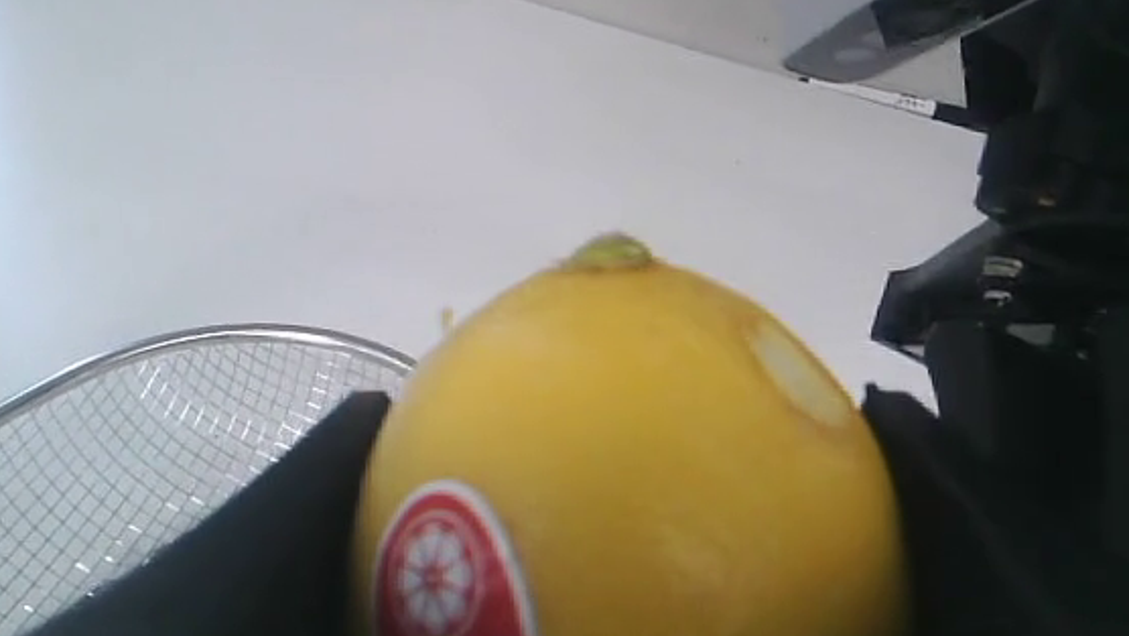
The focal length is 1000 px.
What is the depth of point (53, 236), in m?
0.461
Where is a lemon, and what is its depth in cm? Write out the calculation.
Position in the image: (662, 488)
Edge pixels: (364, 481), (888, 481)
Size in the image = 888 - 364 = 524 px
True size ≈ 5.0 cm
Distance = focal length · true size / size in the image = 1000 · 5.0 / 524 = 9.5 cm
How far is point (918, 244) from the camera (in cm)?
59.0
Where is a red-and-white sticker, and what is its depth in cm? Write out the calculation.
Position in the image: (453, 610)
Edge pixels: (374, 603), (528, 603)
Size in the image = 528 - 374 = 154 px
True size ≈ 1.4 cm
Distance = focal length · true size / size in the image = 1000 · 1.4 / 154 = 9.1 cm
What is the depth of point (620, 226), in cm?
54.7
